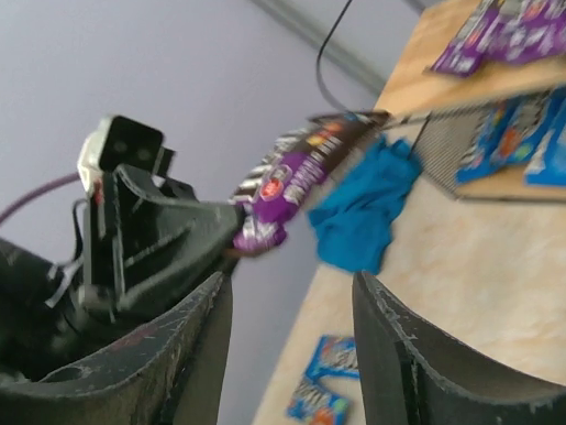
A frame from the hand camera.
Let me know the depth of the spot at column 559, row 263.
Answer:
42.6 cm
what is distance of the spot at column 1, row 33 to the camera
Answer:
68.4 cm
how much behind the spot at column 525, row 78 is the spot at column 424, row 177
Answer:
34.7 cm
Is the spot at column 296, row 174 out past 40 cm from the camera?
Answer:
no
I'm wondering how far the spot at column 424, row 177 is from the spot at column 296, row 174.
Answer:
50.1 cm
Give me the depth of the spot at column 373, row 215.
Answer:
68.5 cm
Find the distance between the spot at column 159, row 99 and the camera.
Answer:
77.1 cm
